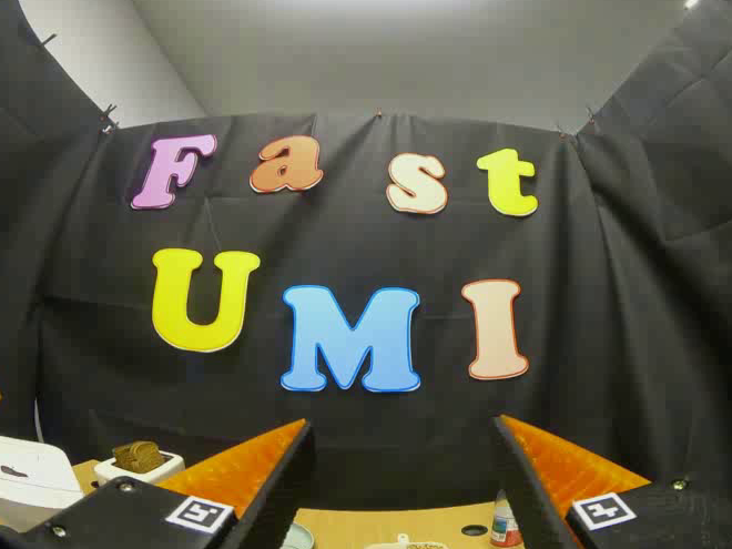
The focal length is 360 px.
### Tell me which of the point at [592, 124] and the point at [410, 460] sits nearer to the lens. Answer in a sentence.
Of the two, the point at [592, 124] and the point at [410, 460], the one nearest the camera is the point at [410, 460].

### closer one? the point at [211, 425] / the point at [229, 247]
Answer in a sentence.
In this photo, of the point at [211, 425] and the point at [229, 247], the one closer to the camera is the point at [211, 425].

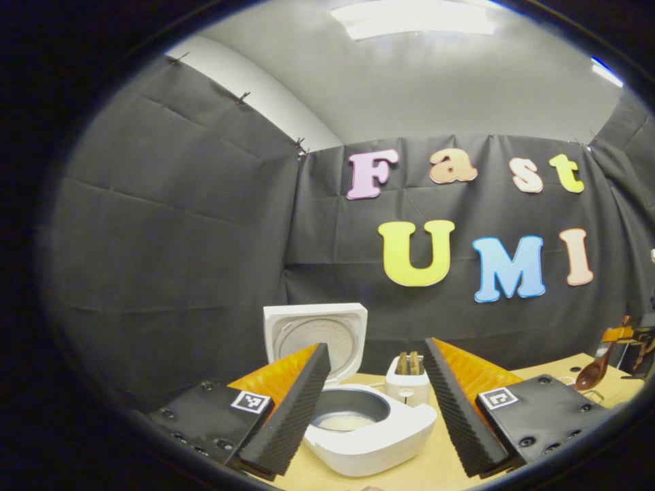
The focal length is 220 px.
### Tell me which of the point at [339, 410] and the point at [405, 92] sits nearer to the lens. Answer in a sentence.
Of the two, the point at [339, 410] and the point at [405, 92], the one nearest the camera is the point at [339, 410].

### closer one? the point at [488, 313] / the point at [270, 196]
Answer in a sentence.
In this photo, of the point at [488, 313] and the point at [270, 196], the one closer to the camera is the point at [488, 313].

